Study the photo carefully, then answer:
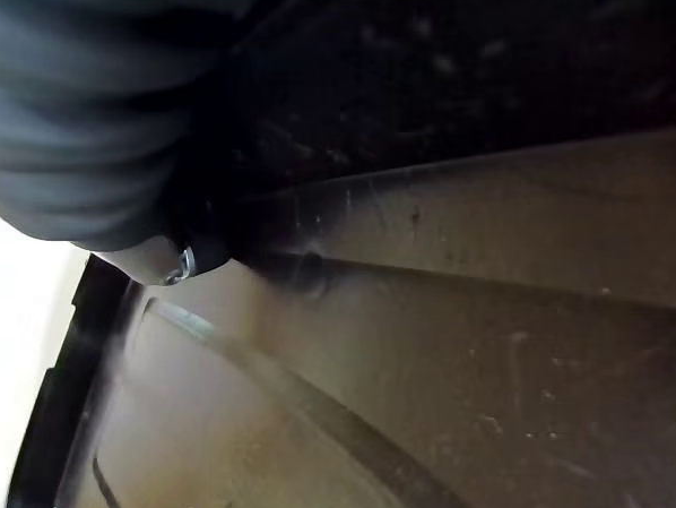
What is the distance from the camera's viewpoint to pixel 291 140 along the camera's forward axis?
80mm

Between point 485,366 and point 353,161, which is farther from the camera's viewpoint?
point 353,161

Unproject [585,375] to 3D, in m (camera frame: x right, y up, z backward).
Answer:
(0.032, -0.016, -0.047)

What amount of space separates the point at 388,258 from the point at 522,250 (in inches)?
0.95

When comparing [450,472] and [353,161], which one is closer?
[450,472]

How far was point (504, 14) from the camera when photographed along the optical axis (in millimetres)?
49

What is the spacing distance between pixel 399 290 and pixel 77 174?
0.064m

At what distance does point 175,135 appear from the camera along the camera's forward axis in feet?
0.228

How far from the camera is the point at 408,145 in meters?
0.070

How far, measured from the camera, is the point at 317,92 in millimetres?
68

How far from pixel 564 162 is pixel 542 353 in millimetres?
28

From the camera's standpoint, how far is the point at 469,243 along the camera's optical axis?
0.062m

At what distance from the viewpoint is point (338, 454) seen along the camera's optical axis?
0.069 m

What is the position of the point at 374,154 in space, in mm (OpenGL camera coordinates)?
(7, 20, -75)

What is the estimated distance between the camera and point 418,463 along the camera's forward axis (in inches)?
2.33

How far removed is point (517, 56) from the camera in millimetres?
52

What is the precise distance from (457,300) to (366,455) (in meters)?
0.034

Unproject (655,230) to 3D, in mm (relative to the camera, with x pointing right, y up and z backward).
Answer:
(40, 3, -47)

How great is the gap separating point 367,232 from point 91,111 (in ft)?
0.174

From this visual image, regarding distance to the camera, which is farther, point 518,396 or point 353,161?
point 353,161
